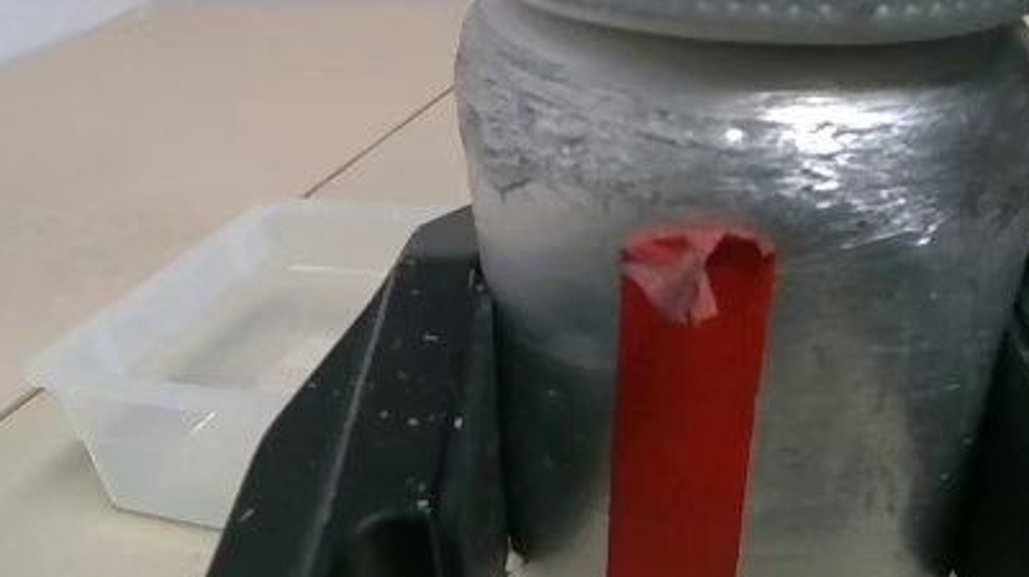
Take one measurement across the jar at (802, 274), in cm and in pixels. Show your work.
Actual size: about 3.7 cm
Edge pixels: (486, 274), (1020, 274)
Size in pixels = 1020 - 486 = 534 px
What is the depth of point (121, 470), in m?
0.250
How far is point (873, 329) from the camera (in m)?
0.064
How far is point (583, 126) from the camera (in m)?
0.062
